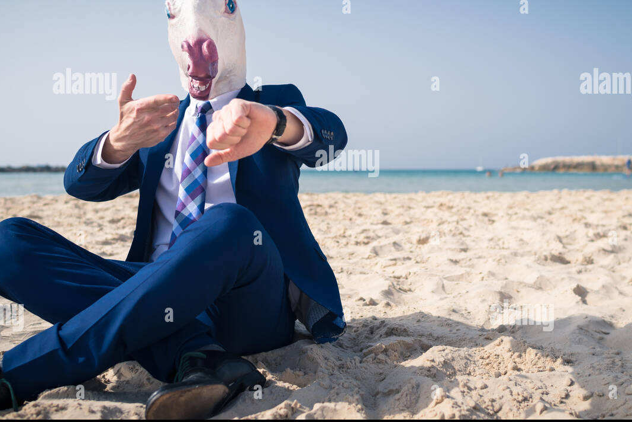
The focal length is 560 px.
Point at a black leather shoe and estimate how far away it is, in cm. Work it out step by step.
Location: (203, 385)
Edges: (144, 411), (254, 365)
Size in the image = sqrt((254 - 144)**2 + (411 - 365)**2) = 119 px
Real size ~ 25.7 cm
Distance = focal length * real size / size in the image = 560 * 25.7 / 119 = 120.9 cm
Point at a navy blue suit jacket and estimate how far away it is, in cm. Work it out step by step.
Location: (249, 188)
Edges: (76, 158), (300, 207)
Size in the image = sqrt((300 - 76)**2 + (207 - 158)**2) = 229 px
Real size ~ 63.4 cm
Distance = focal length * real size / size in the image = 560 * 63.4 / 229 = 155.0 cm
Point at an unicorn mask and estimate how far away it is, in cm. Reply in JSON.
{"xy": [206, 24], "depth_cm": 163.9}
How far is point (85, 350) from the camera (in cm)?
119.3
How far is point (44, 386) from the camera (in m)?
1.210
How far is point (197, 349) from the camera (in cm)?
131.1
